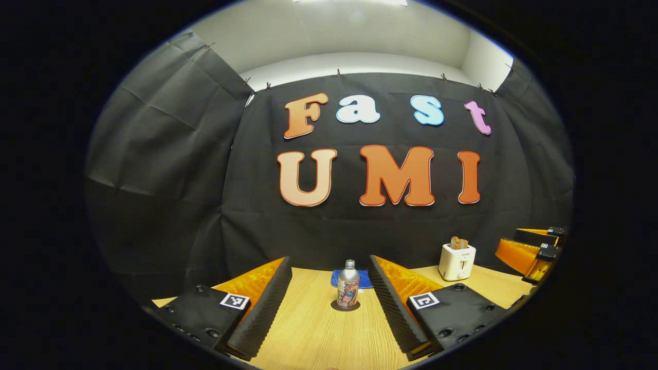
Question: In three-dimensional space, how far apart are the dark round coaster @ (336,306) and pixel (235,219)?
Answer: about 24.9 inches

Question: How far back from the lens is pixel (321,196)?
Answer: about 28.0 inches

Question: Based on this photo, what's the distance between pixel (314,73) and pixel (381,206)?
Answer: about 50.1 inches

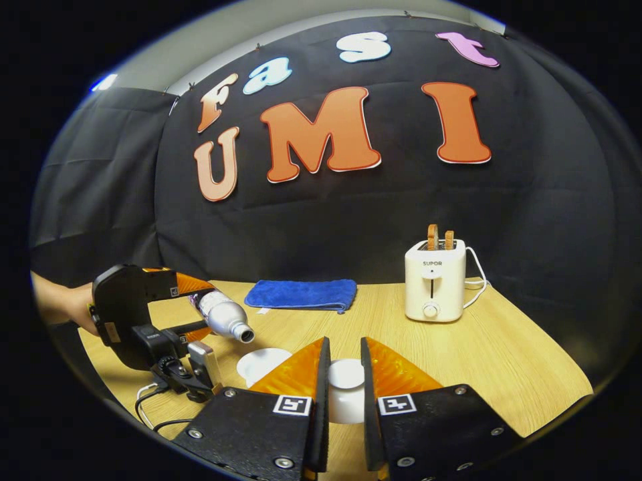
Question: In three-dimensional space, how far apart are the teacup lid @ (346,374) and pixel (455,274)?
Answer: about 11.8 inches

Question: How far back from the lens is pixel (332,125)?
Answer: about 20.2 inches

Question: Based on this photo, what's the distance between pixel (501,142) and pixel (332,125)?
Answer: about 18.5 inches

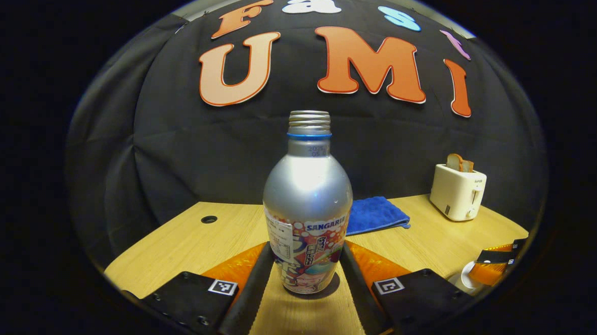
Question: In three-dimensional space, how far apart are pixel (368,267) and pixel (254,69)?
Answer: about 20.4 inches

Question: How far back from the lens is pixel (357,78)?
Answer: about 13.8 inches

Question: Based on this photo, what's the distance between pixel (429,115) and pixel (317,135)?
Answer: about 21.5 inches

